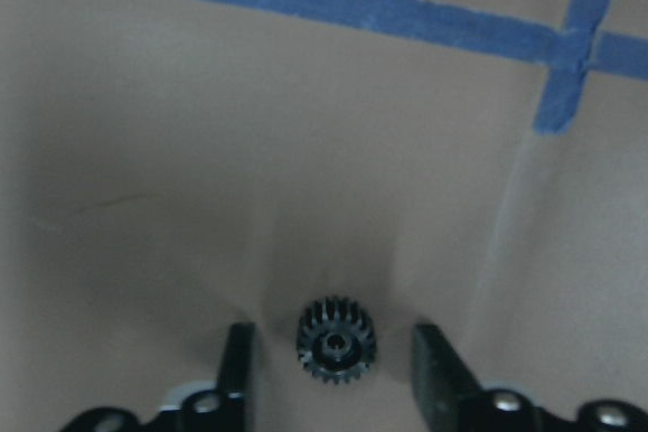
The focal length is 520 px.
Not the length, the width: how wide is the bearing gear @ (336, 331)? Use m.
approx. 0.022 m
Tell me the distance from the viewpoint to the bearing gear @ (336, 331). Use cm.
approx. 14.5 cm
